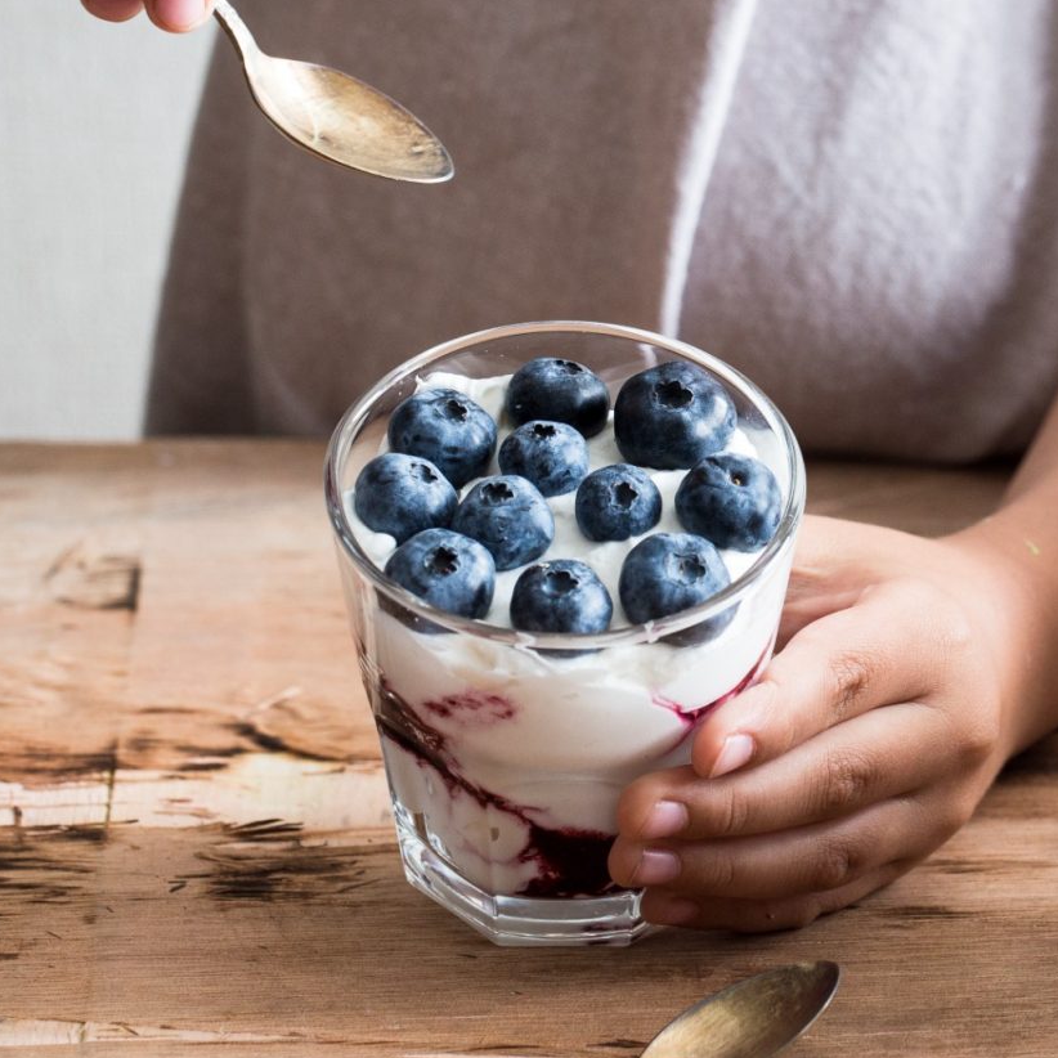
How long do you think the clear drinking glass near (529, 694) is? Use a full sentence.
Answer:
At its longest, the clear drinking glass near (529, 694) measures roughly 3.9 in.
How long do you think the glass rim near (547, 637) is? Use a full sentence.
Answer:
At its longest, the glass rim near (547, 637) measures roughly 3.0 in.
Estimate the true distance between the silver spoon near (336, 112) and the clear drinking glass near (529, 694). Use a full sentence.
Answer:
The direct distance between the silver spoon near (336, 112) and the clear drinking glass near (529, 694) works out to 5.3 in.
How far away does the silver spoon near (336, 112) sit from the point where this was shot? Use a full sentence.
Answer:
From where the picture was taken, the silver spoon near (336, 112) is about 25.1 in away.
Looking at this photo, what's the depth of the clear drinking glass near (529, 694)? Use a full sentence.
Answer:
The camera is separated from the clear drinking glass near (529, 694) by 21.8 in.
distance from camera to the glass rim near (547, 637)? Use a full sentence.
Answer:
Along the camera's viewing axis, the glass rim near (547, 637) is 21.5 in out.
